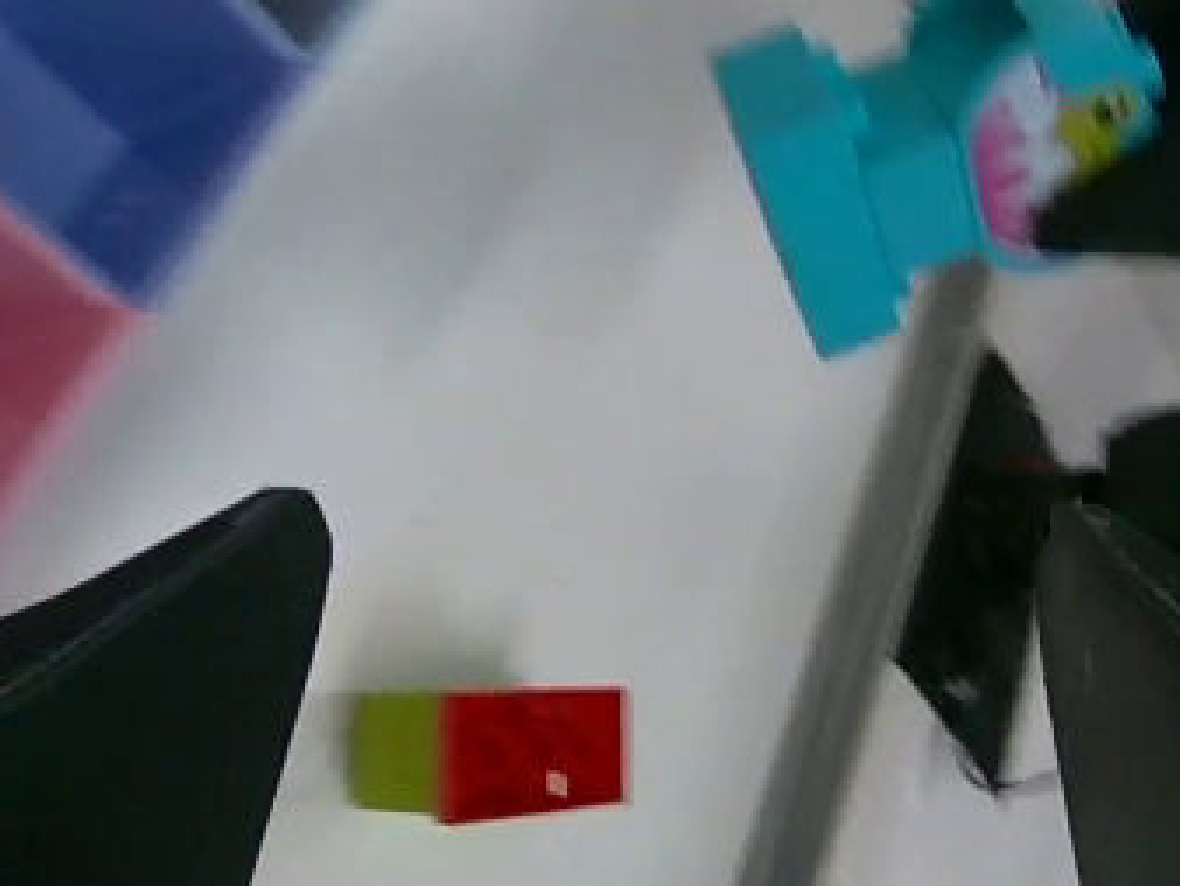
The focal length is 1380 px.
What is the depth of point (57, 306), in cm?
26.9
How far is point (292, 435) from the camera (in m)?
0.380
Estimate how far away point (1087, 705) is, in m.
0.127
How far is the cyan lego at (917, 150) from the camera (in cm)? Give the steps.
Actual span ~ 7.9 cm
Opposite edges: (766, 209), (1158, 58)
Span in the image = sqrt((1158 - 766)**2 + (209 - 58)**2) = 420 px
Distance from the camera = focal length * actual span / span in the image = 1380 * 7.9 / 420 = 26.0 cm
